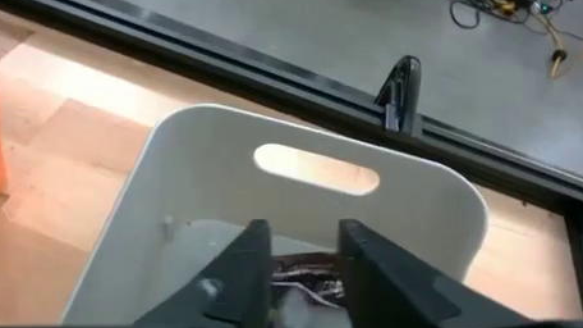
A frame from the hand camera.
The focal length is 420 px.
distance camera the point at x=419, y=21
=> 83.8 in
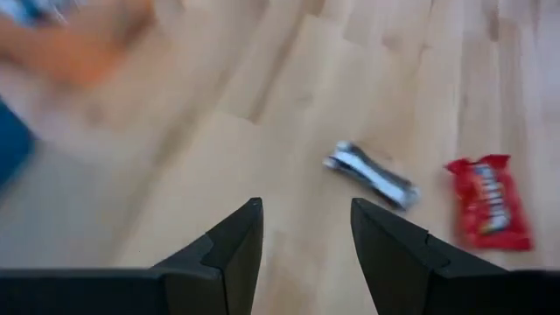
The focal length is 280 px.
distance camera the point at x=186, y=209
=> 8.2 in
